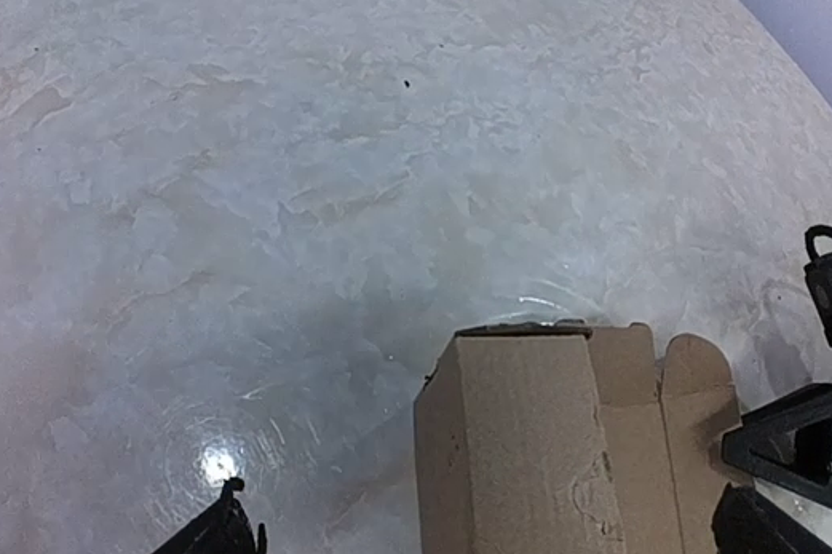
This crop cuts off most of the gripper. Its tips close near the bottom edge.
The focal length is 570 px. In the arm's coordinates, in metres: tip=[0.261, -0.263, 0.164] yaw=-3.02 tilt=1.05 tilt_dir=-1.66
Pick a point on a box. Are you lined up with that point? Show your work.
Box: at (574, 476)
Spot straight below the gripper: (364, 548)
Gap right in the picture ~ 0.055 m
Gap up in the picture ~ 0.021 m
Picture right, in the arm's axes = (cos(yaw), sin(yaw)) = (cos(-3.02), sin(-3.02)) = (-0.993, -0.121)
Picture up, in the arm's axes = (-sin(yaw), cos(yaw)) = (0.121, -0.993)
Move = gap right * picture right + gap up * picture up = 0.055 * (-0.993, -0.121) + 0.021 * (0.121, -0.993) = (-0.052, -0.028) m
New position = tip + move = (0.261, -0.263) + (-0.052, -0.028) = (0.209, -0.291) m
Distance to move = sqrt((-0.052)**2 + (-0.028)**2) = 0.059 m
Lined up (within 0.02 m)? 0.059 >= 0.02, so no
